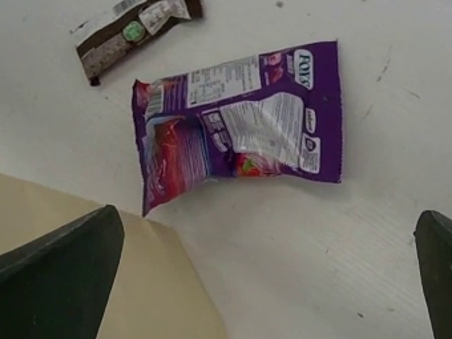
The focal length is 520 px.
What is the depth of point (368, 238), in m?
0.387
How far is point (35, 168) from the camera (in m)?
0.455
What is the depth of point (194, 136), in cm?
37.8
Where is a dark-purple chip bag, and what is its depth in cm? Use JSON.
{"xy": [261, 116], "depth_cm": 36.9}
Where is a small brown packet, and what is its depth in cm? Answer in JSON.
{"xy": [152, 11], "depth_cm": 44.9}
